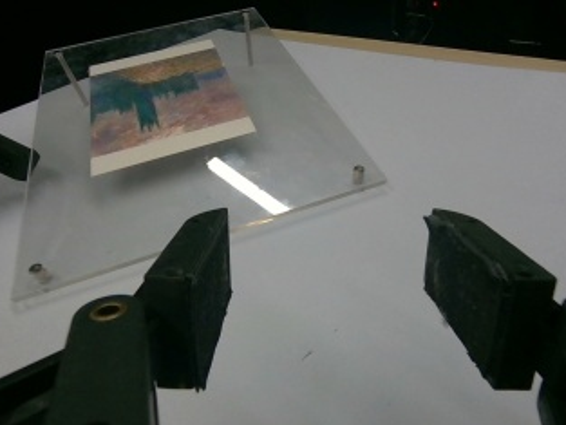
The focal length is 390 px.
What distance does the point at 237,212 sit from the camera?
0.927 feet

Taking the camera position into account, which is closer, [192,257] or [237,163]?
[192,257]

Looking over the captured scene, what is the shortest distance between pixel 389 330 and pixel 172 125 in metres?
0.257

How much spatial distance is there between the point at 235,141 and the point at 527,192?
240 mm

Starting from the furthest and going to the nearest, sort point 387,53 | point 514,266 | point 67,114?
point 387,53 → point 67,114 → point 514,266

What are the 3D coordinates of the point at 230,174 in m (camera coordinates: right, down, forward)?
(-0.043, -0.031, 0.323)

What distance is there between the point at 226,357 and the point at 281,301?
4.1cm

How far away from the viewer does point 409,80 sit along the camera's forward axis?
1.378ft

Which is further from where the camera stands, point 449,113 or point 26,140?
point 26,140

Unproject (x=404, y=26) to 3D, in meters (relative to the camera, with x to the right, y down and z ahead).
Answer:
(0.542, -0.833, 1.732)

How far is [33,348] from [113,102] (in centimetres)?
25.5

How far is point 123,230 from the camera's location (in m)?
0.286

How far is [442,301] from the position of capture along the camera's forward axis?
91 mm

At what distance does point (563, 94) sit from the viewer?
1.122ft

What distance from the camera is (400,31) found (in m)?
1.749

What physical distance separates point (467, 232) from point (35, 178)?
1.286 ft

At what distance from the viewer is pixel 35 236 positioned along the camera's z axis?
11.69 inches

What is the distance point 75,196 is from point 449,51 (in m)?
0.462

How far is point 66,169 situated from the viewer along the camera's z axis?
37.0 cm

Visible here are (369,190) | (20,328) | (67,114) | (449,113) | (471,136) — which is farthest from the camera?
(67,114)

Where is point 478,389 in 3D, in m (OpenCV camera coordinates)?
(0.082, 0.074, 0.161)

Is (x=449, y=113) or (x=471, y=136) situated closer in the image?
(x=471, y=136)

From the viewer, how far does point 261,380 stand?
0.587ft
